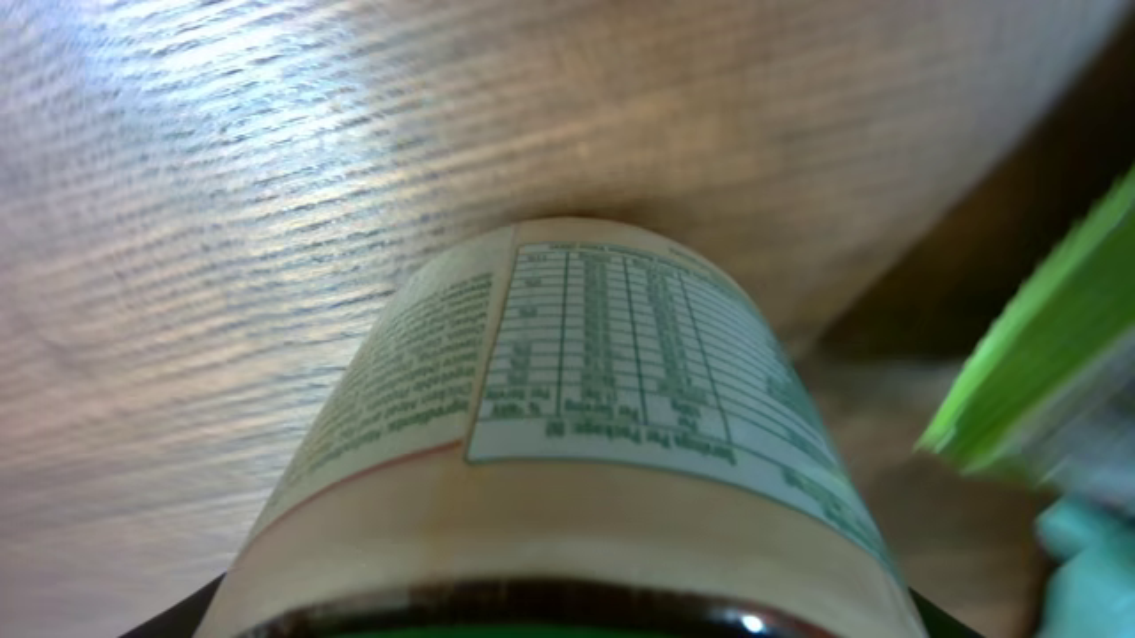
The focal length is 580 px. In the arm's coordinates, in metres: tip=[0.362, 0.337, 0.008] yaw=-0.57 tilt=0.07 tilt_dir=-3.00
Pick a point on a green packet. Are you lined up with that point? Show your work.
Green packet: pixel (1034, 419)
Spot straight below the gripper: (567, 453)
Gap right in the picture ≈ 0.067 m
Gap up in the picture ≈ 0.025 m
Picture right, in the arm's axes = (cos(yaw), sin(yaw)) = (cos(-0.57), sin(-0.57)) = (0.842, -0.540)
Picture up, in the arm's axes = (-sin(yaw), cos(yaw)) = (0.540, 0.842)
Move = gap right × picture right + gap up × picture up = 0.067 × (0.842, -0.540) + 0.025 × (0.540, 0.842) = (0.070, -0.015) m
New position = tip + move = (0.362, 0.337) + (0.070, -0.015) = (0.432, 0.322) m
Length of the move = √(0.070² + (-0.015)²) = 0.072 m
Lined up (within 0.02 m)? 0.072 ≥ 0.02, so no
